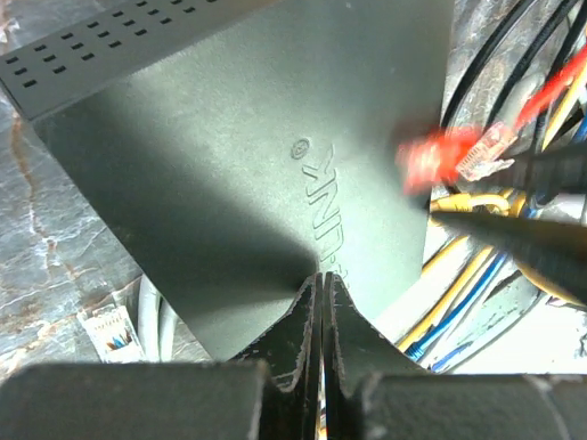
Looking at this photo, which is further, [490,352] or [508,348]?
[508,348]

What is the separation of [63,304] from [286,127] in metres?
0.086

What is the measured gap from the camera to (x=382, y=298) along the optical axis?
0.197 meters

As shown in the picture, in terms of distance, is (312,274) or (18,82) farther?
(312,274)

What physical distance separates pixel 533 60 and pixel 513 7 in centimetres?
4.0

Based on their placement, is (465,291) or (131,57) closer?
(131,57)

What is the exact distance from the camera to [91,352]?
0.150 meters

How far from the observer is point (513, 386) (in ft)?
0.104

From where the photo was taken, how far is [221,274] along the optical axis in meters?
0.119

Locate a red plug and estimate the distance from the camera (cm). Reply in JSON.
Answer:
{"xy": [447, 157], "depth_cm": 15.2}

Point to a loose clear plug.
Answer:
(111, 331)

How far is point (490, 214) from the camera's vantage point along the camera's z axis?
0.156m

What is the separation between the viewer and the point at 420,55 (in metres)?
0.117

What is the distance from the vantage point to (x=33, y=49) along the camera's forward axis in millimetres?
82

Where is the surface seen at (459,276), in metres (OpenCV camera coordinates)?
(0.122, 0.042, 0.320)

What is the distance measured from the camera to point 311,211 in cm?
12.8

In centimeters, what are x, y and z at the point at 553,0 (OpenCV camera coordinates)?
(12.1, -10.2, 19.9)

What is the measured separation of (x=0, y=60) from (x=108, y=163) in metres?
0.025

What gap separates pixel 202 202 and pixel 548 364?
85.4cm
